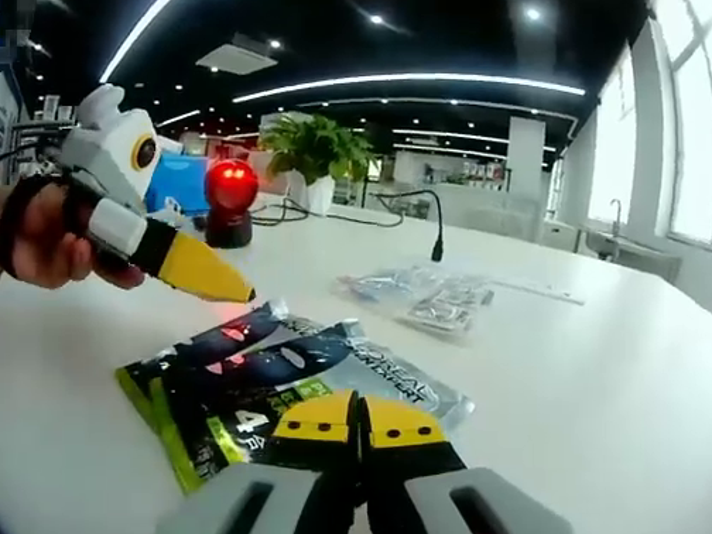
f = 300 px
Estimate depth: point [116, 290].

Around 24.6 centimeters.

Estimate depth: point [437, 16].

Around 220.6 centimeters.

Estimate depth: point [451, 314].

Around 27.2 centimeters.

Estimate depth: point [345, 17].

Around 247.1 centimeters.

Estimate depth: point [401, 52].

Around 310.9 centimeters.

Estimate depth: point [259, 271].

Around 36.2 centimeters.

